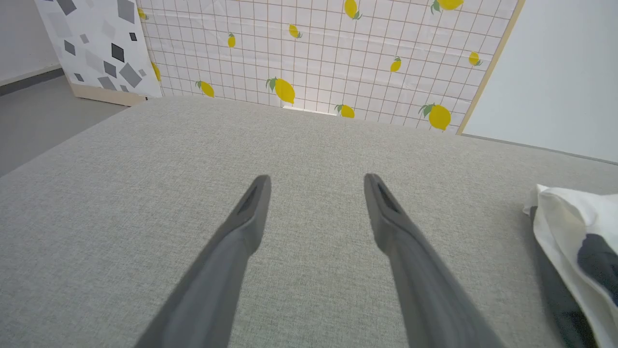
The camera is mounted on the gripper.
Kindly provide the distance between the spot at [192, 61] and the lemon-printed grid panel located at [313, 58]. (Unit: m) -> 0.479 m or so.
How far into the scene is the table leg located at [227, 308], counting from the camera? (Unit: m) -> The camera can't see the table leg from here.
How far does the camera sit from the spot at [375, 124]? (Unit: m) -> Approximately 0.401 m.
